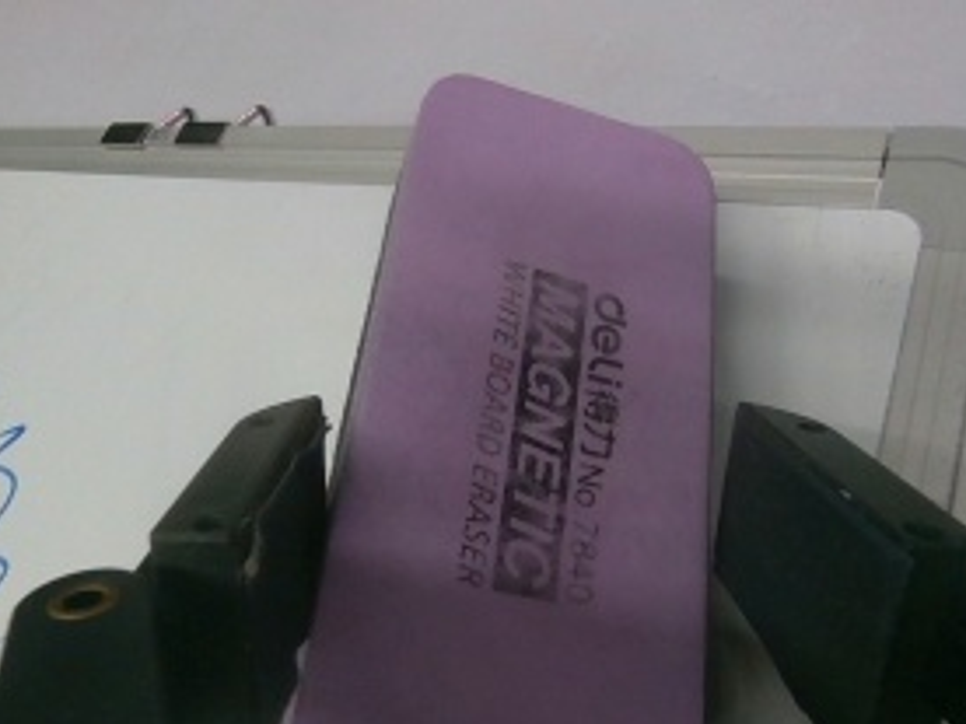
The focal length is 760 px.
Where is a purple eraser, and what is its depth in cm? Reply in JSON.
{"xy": [498, 708], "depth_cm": 7.9}
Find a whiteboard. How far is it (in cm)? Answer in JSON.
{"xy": [15, 323], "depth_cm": 22.2}
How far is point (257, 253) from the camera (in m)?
0.19
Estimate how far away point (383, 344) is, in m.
0.09
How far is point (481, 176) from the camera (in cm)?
10.3
